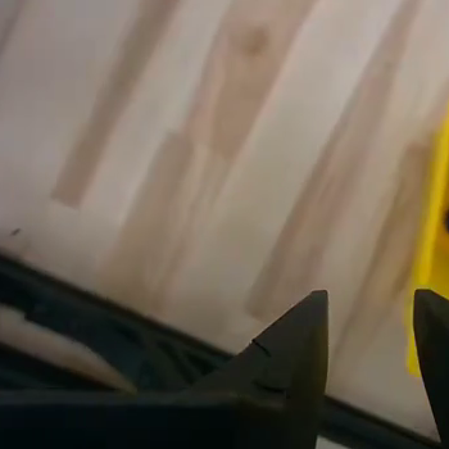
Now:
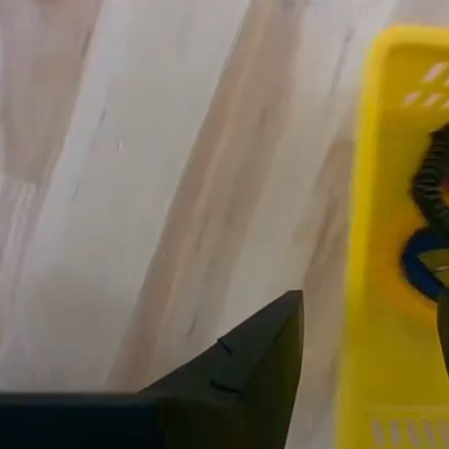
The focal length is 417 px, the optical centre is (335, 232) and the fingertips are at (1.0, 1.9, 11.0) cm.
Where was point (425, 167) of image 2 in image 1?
out of view
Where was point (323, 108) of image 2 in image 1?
[401, 127]
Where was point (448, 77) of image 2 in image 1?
out of view
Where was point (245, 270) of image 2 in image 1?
[348, 219]
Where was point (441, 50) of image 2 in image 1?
out of view
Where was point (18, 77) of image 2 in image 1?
[229, 96]
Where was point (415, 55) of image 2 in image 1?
out of view
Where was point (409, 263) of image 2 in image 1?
out of view
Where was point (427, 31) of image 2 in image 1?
out of view
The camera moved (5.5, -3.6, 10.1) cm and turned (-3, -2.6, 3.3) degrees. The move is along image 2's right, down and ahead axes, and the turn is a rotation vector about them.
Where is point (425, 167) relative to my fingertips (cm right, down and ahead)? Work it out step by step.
Match in image 1: out of view, so can't triangulate
Depth by eye ~ 14.1 cm
Right of the camera = (x - centre x) * depth / focal length = (425 - 335) * 14.1 / 417 = 3.0 cm
Down from the camera = (y - centre y) * depth / focal length = (167 - 232) * 14.1 / 417 = -2.2 cm
From the fingertips = (right, down, depth) - fingertips = (3.0, -2.2, 14.1) - (1.0, 1.9, 11.0) = (2.0, -4.1, 3.1) cm
Would closing now pinch that exact spot? no
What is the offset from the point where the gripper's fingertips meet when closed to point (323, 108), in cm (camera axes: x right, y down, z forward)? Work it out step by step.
Match in image 1: (401, 127)
Lens distortion: small
Without the rotation = (401, 127) rotated by (3, 2.6, -3.3) degrees = (415, 98)
Shift in x = 415 - 323 = 92 px
Pixels from centre = 415 - 335 = 80 px
Depth = (focal length * move right - pixels from centre * move ahead) / shift = (417 * 5.5 - 80 * 10.1) / 92 = (2293.5 - 808) / 92 = 1485.5 / 92 = 16.1 cm
Right of the camera = (x - centre x) * depth / focal length = (323 - 335) * 16.1 / 417 = -0.5 cm
Down from the camera = (y - centre y) * depth / focal length = (108 - 232) * 16.1 / 417 = -4.8 cm
From the fingertips = (right, down, depth) - fingertips = (-0.5, -4.8, 16.1) - (1.0, 1.9, 11.0) = (-1.5, -6.7, 5.1) cm
Would closing now pinch that exact spot? no
